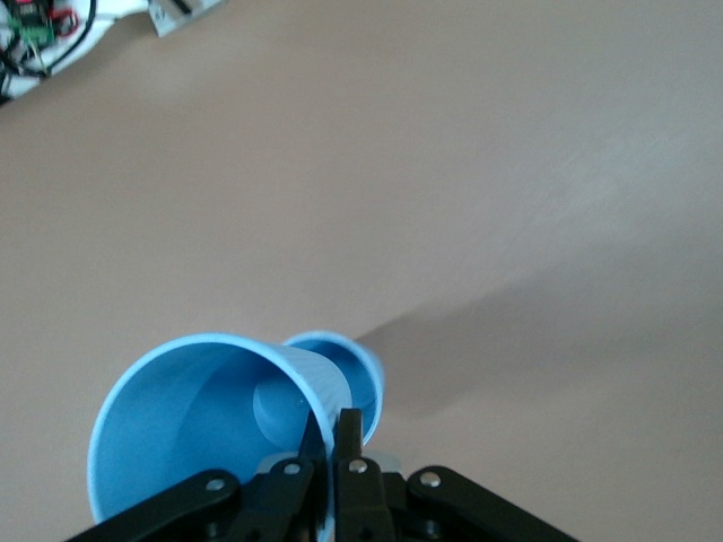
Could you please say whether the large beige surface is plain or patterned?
Plain, with no pattern
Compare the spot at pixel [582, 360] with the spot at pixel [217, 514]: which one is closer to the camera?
the spot at pixel [217, 514]
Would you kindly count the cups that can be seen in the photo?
Two cups
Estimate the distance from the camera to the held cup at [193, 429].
~0.184 meters
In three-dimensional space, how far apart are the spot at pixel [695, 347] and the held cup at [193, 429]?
~0.358 meters
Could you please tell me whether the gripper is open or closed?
The gripper is closed on the wall of a blue cup.
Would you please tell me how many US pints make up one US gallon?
There are eight US pints in one US gallon.
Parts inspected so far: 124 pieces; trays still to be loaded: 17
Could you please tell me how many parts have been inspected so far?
So far, 124 pieces have been inspected.
